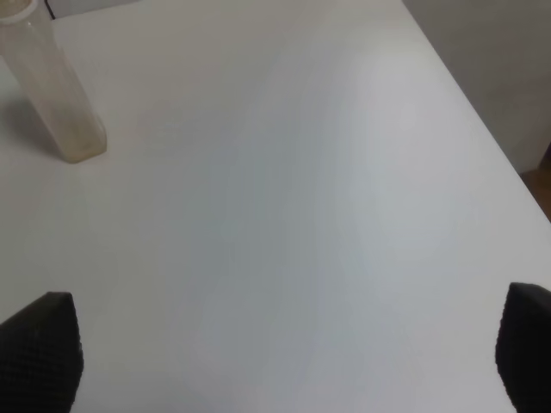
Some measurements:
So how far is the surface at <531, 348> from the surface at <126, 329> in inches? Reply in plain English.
Around 12.3 inches.

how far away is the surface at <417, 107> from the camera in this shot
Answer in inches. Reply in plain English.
It's roughly 19.3 inches from the lens.

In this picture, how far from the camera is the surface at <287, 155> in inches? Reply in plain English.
Approximately 18.3 inches.

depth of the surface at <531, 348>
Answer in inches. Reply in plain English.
It's roughly 4.3 inches from the lens.

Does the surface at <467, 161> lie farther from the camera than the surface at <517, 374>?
Yes

